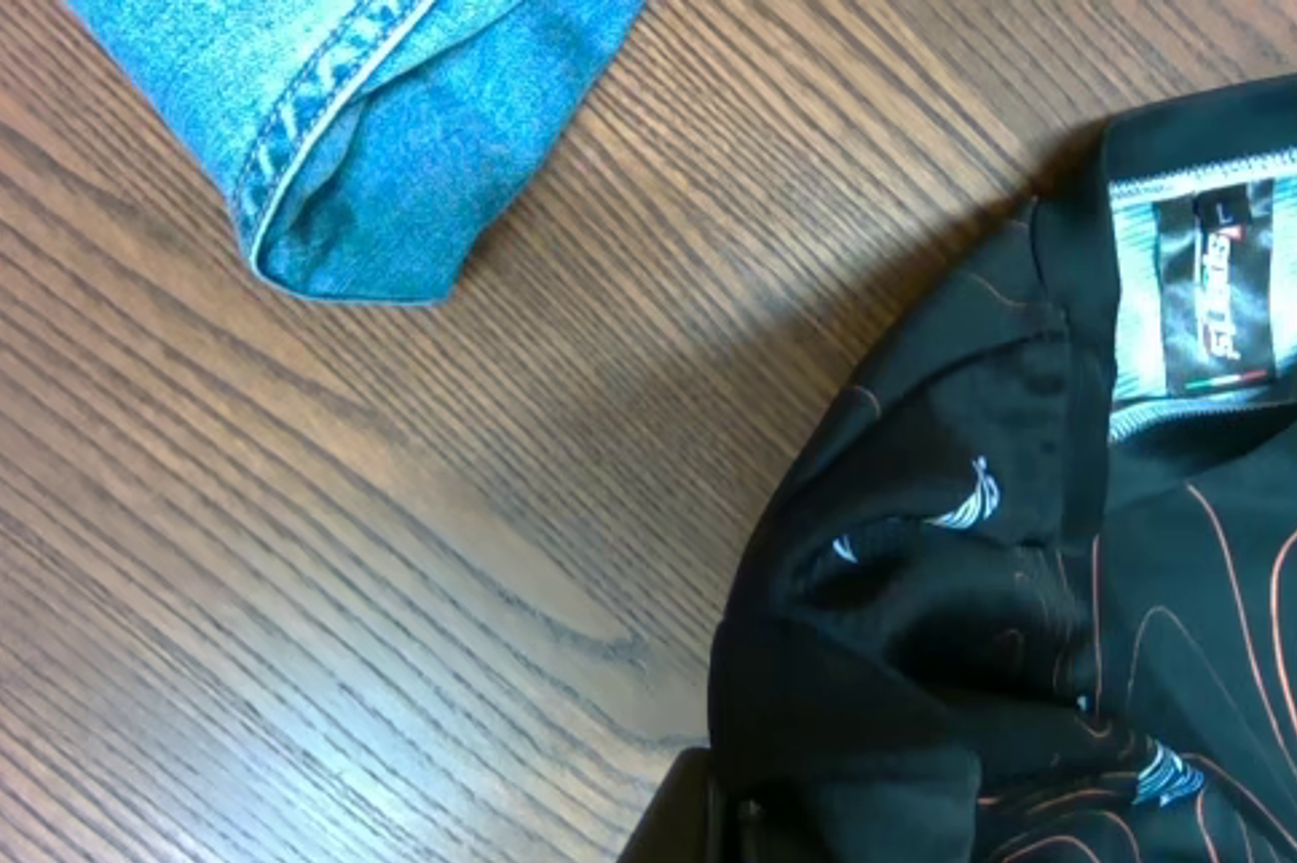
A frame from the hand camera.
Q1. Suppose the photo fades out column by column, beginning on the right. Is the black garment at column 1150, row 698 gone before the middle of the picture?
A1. yes

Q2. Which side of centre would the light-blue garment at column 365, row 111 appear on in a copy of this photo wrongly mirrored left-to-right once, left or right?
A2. right

